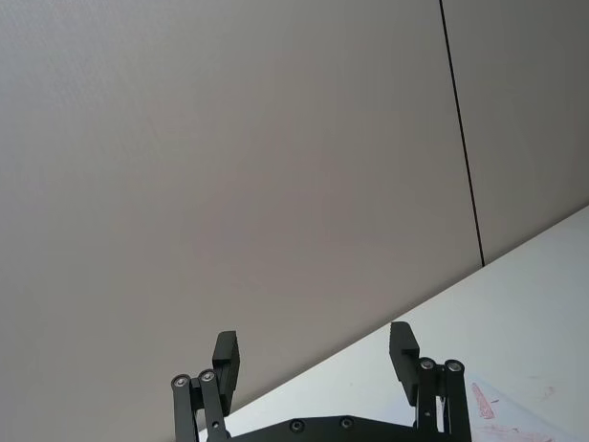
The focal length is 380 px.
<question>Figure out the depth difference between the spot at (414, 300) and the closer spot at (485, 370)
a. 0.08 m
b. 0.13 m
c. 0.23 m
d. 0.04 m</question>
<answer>b. 0.13 m</answer>
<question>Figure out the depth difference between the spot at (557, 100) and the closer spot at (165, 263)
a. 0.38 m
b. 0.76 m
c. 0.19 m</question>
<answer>c. 0.19 m</answer>
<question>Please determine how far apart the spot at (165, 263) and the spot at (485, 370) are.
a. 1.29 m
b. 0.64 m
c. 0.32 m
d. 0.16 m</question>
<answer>c. 0.32 m</answer>
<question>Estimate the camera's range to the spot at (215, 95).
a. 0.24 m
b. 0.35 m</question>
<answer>b. 0.35 m</answer>
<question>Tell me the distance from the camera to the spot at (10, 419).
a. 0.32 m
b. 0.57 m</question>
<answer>a. 0.32 m</answer>
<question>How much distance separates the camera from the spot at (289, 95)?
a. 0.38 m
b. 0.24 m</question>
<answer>a. 0.38 m</answer>
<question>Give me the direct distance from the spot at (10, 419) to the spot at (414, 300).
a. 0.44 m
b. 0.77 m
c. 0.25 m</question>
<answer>a. 0.44 m</answer>
